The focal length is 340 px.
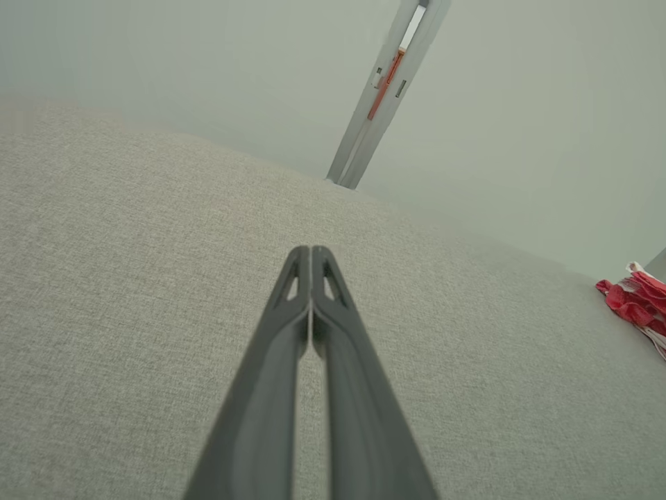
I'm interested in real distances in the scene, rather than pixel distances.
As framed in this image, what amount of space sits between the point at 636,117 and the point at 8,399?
3.599 feet

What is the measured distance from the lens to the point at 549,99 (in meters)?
0.733

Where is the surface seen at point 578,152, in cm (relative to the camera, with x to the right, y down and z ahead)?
(56.4, -22.6, 81.3)

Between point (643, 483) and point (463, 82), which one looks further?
point (463, 82)

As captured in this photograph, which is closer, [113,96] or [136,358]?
[136,358]

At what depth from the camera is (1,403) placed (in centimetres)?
14.0

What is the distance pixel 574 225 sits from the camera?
94.0 centimetres

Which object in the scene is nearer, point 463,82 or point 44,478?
point 44,478

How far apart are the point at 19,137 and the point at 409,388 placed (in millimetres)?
407

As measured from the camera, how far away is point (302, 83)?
68.4cm

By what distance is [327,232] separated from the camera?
352 millimetres

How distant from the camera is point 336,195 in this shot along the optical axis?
44.1 centimetres

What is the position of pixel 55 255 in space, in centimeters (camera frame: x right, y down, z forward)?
(-18.3, 0.4, 20.3)

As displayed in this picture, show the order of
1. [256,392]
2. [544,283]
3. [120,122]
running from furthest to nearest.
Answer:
[544,283] > [120,122] > [256,392]

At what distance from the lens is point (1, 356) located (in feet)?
0.499

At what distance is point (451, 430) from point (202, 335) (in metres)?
0.176

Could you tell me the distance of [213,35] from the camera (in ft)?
2.019

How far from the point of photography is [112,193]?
0.268 m

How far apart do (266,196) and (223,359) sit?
0.202m

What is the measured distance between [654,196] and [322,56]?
0.907m

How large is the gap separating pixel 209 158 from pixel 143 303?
0.780 feet

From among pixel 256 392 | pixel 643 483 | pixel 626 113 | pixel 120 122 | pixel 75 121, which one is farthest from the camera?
pixel 626 113

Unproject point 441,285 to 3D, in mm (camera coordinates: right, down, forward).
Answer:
(112, 36, 363)
